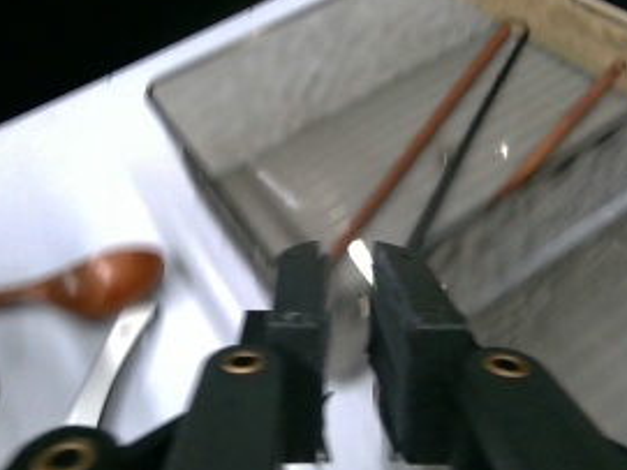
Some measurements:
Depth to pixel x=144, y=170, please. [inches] 12.5
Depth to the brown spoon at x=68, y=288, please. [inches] 10.1
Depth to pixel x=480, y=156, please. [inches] 11.4
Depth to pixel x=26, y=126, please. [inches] 14.1
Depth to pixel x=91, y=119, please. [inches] 14.0
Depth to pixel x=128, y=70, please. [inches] 15.1
